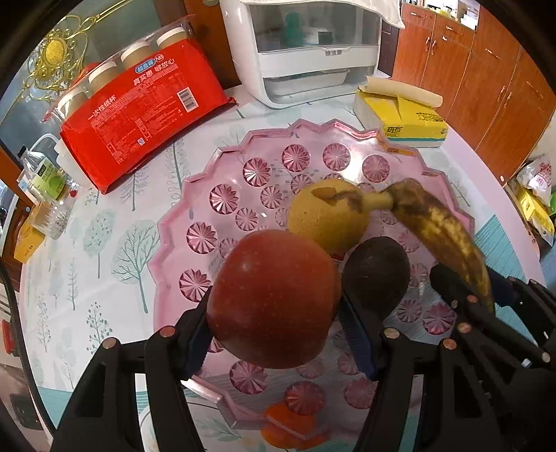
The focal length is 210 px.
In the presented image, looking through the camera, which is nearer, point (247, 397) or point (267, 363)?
point (267, 363)

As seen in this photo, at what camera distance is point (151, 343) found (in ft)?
0.208

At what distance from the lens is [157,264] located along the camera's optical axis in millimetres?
147

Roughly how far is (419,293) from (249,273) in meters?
0.161

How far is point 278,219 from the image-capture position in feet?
0.716

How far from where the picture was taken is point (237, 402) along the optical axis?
0.105m

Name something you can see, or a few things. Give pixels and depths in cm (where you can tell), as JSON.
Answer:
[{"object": "orange", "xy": [290, 425]}, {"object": "pink dish", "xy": [209, 174], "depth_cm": 18.8}, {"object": "yellow fruit", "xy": [327, 223], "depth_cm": 16.0}, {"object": "dark fruit", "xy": [377, 275], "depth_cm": 14.2}, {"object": "red apple", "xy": [275, 299], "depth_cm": 7.7}]

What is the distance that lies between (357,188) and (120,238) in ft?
1.004

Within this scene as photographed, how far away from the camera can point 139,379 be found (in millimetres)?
164

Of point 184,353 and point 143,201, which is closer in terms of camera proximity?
point 184,353

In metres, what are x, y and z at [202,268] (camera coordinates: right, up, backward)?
(-0.063, -0.028, -0.173)

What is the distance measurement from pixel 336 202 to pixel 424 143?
0.773 feet

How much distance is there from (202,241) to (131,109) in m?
0.261

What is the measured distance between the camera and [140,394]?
0.155 m

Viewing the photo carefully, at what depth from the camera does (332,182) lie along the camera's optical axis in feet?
0.583

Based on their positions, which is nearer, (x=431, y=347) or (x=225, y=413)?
(x=431, y=347)

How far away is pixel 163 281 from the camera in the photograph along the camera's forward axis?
0.471 feet

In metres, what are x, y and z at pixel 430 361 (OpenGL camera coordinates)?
(0.060, -0.049, -0.056)
